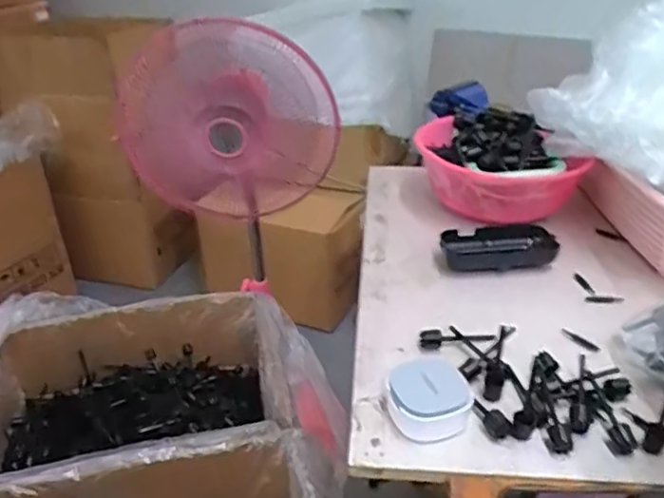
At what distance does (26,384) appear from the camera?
101.7 centimetres

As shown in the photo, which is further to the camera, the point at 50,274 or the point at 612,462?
the point at 50,274

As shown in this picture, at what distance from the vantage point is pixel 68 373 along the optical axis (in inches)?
40.45

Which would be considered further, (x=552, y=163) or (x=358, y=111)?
(x=358, y=111)

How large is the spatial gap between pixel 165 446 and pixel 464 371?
1.444 feet

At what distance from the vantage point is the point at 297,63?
35.01 inches

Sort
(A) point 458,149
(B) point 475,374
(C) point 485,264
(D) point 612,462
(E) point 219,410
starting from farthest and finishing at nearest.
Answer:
(E) point 219,410
(A) point 458,149
(C) point 485,264
(B) point 475,374
(D) point 612,462

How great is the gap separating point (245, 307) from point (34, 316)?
0.334 meters

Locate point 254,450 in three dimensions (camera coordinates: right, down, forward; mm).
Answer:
(-94, 243, 740)

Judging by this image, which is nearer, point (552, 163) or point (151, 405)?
point (552, 163)

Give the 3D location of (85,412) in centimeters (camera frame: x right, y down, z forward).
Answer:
(-38.8, 25.8, 96.1)

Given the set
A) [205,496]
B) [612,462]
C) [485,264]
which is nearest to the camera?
[612,462]

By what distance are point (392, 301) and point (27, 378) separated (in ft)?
2.484

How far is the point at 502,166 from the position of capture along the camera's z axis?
0.618 meters

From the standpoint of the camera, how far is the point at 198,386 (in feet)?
3.226

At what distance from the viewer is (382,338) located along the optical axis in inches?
19.45

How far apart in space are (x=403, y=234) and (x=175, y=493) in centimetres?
41.6

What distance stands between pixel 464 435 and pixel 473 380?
0.174 ft

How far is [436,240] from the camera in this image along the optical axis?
612mm

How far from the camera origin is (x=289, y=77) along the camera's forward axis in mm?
930

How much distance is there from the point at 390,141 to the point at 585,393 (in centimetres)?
133.2

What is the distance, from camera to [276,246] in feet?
4.680

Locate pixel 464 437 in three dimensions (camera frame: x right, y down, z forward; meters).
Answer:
(0.089, 0.127, 0.410)
